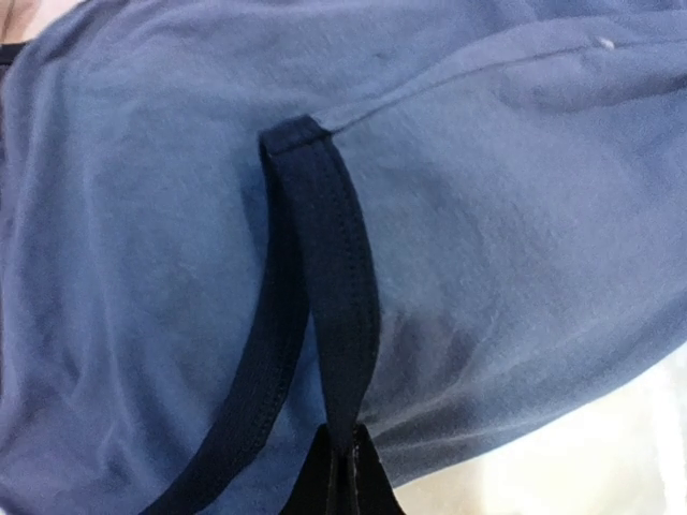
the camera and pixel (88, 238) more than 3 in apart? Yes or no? yes
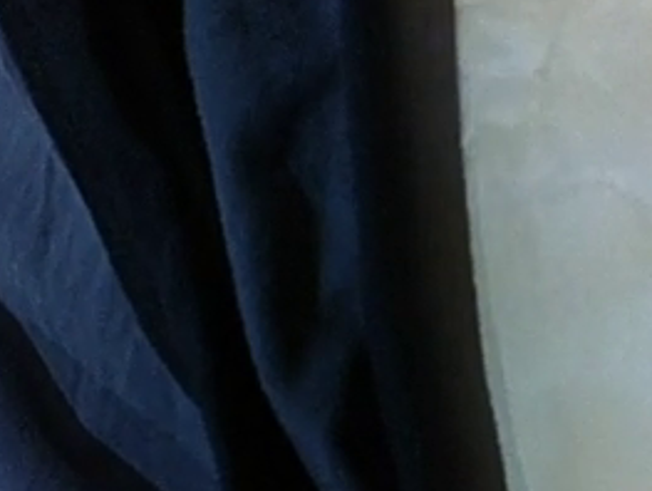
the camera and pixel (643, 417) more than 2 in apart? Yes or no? yes
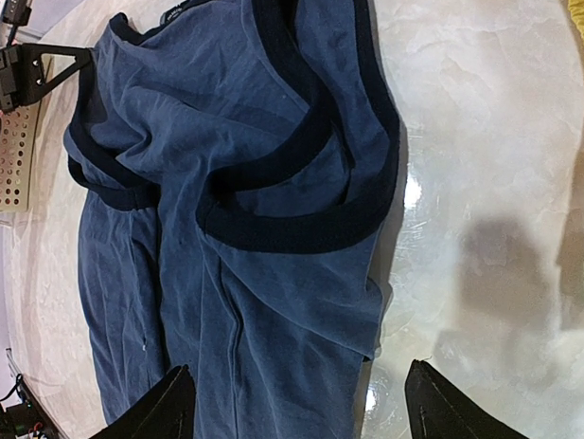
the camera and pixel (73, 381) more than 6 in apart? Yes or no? yes
